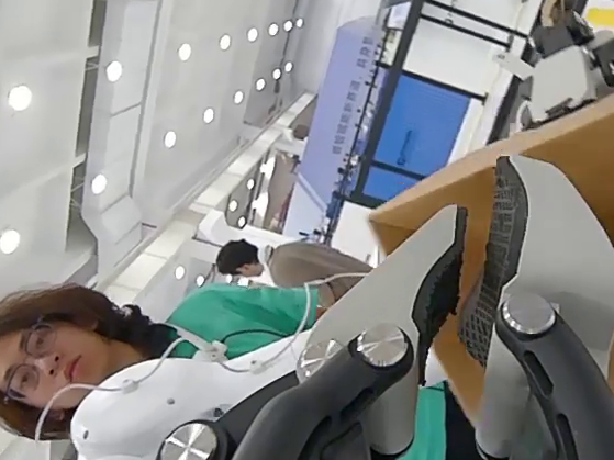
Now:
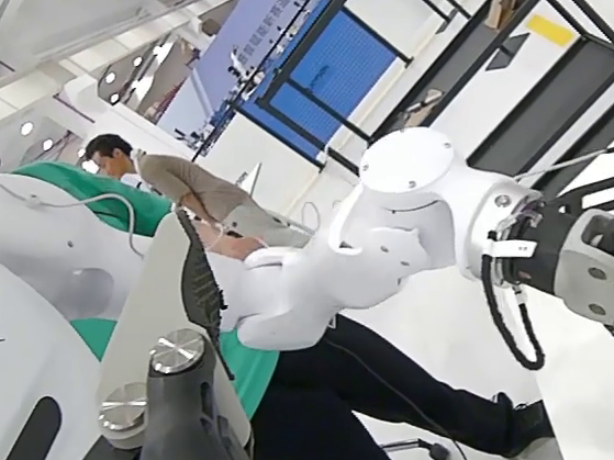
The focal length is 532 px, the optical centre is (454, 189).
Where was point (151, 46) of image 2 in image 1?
[257, 167]
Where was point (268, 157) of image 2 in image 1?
hidden
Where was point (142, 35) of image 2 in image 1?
[247, 160]
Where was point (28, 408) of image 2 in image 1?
out of view
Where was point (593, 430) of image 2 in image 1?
out of view
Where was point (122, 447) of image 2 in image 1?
on the gripper
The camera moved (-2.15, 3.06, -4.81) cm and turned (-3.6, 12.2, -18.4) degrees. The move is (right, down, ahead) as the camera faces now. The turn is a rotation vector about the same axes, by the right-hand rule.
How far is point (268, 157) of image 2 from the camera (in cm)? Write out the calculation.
Match in image 1: hidden, so can't triangulate
Depth by eye ≈ 401.2 cm
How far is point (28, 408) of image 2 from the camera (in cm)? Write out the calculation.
Match in image 1: out of view, so can't triangulate
Depth by eye ≈ 28.1 cm
